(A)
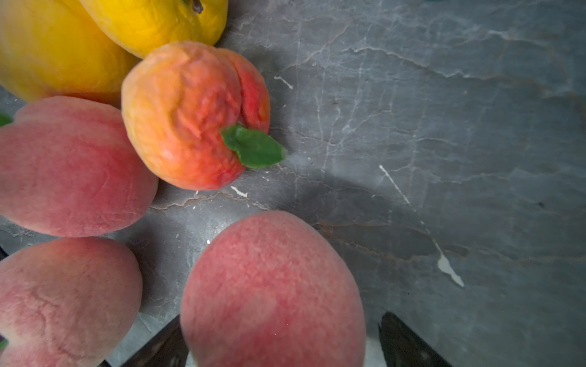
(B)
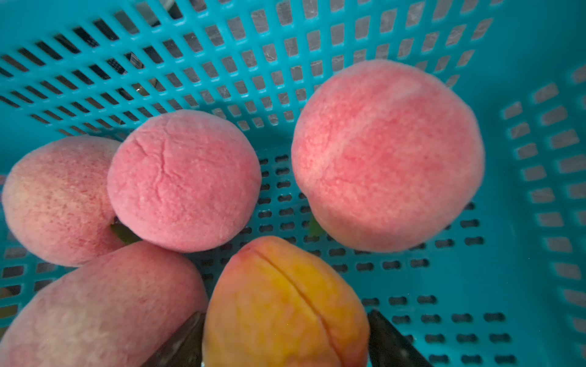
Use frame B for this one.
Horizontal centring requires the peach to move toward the left.
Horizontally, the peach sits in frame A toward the left.
